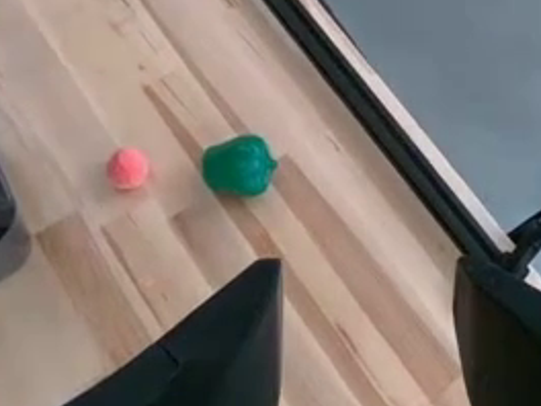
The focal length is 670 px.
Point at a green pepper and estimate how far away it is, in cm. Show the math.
Position in the image: (240, 167)
Edge pixels: (201, 166), (275, 166)
Apparent span = 275 - 201 = 74 px
True span ≈ 5.8 cm
Distance = focal length × true span / apparent span = 670 × 5.8 / 74 = 52.5 cm
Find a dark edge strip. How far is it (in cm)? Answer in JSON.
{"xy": [453, 218], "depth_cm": 55.1}
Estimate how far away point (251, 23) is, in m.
0.610
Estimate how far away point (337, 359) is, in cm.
50.3
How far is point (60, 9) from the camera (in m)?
0.586
